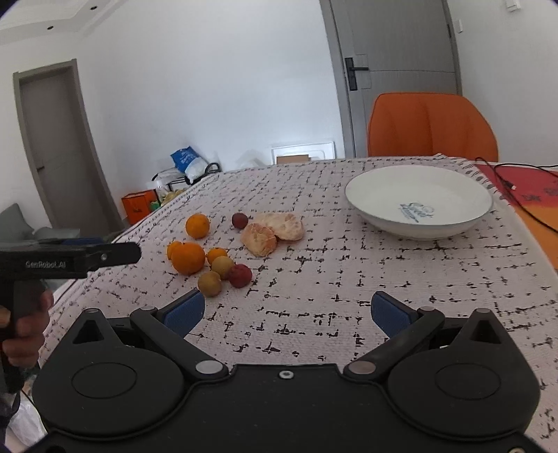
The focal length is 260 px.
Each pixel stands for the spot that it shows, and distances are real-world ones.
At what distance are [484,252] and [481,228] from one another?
53 mm

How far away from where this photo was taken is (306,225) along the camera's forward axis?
13.89 inches

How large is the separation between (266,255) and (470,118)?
2.759ft

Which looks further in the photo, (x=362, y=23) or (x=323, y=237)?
(x=362, y=23)

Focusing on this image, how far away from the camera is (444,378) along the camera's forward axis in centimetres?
4.5

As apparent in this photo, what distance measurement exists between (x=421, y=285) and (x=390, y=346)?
0.592ft

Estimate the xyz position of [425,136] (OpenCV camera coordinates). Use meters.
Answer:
(0.469, -0.315, 0.750)

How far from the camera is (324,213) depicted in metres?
0.377

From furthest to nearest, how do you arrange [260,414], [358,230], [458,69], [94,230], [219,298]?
[94,230] → [458,69] → [358,230] → [219,298] → [260,414]

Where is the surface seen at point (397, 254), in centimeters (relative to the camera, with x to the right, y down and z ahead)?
(12.0, 2.6, 26.3)

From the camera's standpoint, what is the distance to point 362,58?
4.516 feet

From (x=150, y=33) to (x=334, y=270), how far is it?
8.205 feet

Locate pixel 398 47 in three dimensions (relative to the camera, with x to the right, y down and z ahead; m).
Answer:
(0.724, -1.183, 1.267)

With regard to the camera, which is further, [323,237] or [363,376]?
[323,237]

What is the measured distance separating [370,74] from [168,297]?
1727 millimetres

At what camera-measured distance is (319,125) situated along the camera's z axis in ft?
5.600

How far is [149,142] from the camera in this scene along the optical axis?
6.926ft

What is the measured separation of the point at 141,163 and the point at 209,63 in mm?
1213

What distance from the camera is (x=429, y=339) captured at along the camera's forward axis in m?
0.069

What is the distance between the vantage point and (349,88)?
150.5 cm

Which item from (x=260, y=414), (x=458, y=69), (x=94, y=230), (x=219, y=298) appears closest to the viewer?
(x=260, y=414)

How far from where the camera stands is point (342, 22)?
4.162 feet

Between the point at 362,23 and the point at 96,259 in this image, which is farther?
the point at 362,23
